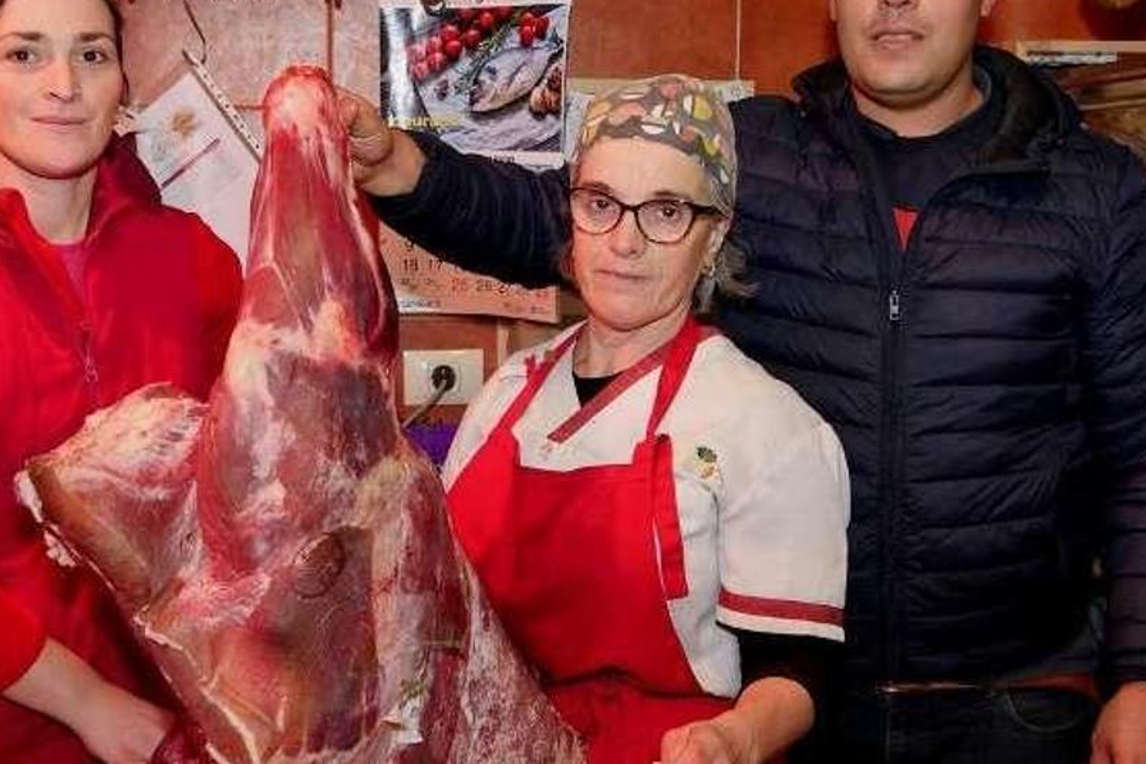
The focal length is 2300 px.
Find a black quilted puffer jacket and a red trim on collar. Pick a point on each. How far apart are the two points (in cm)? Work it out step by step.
Black quilted puffer jacket: at (951, 369), depth ≈ 223.7 cm
Red trim on collar: at (617, 389), depth ≈ 204.7 cm
Offset across the image ≈ 33.5 cm
Depth offset = 223.7 − 204.7 = 19.0 cm
Straight-line distance = √(offset across the image² + depth offset²) = √(33.5² + 19.0²) = 38.5 cm
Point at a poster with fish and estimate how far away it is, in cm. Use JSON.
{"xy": [479, 73], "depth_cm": 289.8}
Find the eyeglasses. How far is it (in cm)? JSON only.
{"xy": [646, 214], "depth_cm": 201.7}
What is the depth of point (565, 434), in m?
2.044
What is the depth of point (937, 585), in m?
2.270
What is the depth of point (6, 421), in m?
2.034
